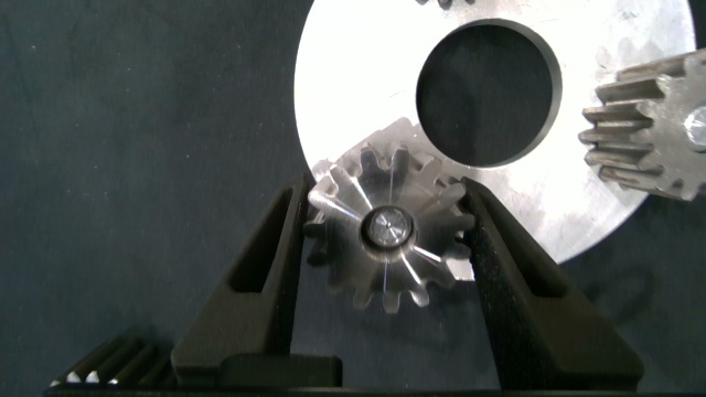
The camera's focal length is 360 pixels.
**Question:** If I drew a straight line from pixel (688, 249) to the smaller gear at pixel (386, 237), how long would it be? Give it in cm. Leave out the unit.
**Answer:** 13.4

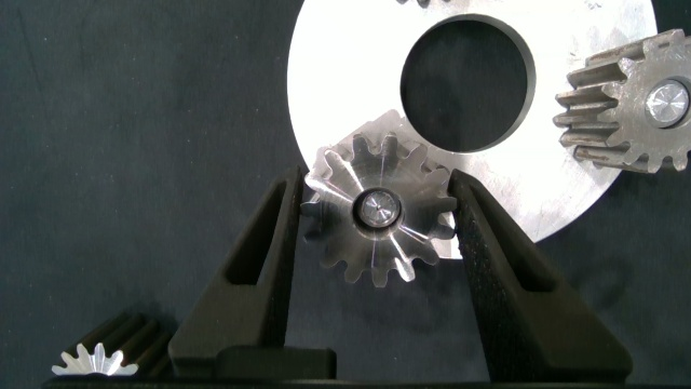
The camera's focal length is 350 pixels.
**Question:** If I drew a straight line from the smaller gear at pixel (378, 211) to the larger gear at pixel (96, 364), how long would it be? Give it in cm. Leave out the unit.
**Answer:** 13.4

